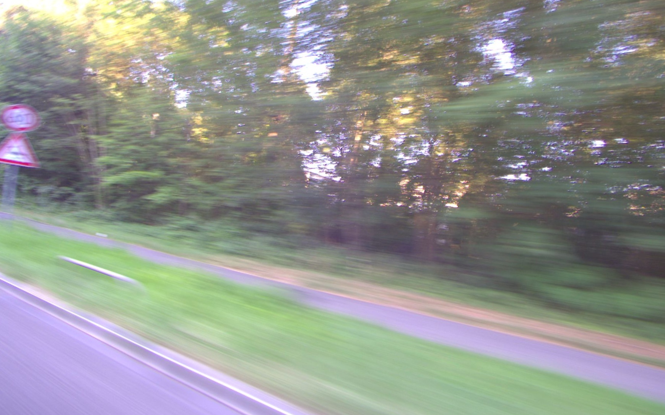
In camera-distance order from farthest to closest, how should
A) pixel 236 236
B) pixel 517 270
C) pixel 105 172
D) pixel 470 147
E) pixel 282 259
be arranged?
pixel 105 172 → pixel 236 236 → pixel 282 259 → pixel 470 147 → pixel 517 270

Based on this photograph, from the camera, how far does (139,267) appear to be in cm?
735

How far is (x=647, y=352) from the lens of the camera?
19.5 feet

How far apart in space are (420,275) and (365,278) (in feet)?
4.79

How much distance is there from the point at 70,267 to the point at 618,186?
929 centimetres

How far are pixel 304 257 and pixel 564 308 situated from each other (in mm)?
6524

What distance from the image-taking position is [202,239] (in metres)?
12.6

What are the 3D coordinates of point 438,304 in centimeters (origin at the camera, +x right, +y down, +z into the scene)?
(221, 197, 782)

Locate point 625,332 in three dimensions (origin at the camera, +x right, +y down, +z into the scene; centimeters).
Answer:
(534, 220, 681)

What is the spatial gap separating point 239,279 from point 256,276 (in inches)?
39.9

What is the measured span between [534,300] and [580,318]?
86cm

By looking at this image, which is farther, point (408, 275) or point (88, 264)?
point (408, 275)

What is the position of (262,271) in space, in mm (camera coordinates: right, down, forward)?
(-1840, 1622, 9796)

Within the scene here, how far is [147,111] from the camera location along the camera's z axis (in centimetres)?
1730

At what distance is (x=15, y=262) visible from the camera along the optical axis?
6013 mm

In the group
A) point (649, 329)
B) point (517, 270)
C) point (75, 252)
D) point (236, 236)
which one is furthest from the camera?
point (236, 236)

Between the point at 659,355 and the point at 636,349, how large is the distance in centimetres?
31

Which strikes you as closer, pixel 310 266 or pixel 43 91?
pixel 310 266

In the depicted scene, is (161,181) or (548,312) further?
(161,181)

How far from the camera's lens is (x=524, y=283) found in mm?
9659

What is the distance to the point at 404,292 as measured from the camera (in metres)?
8.52

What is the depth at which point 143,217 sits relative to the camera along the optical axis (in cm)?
1935

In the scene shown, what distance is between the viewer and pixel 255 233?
1660cm
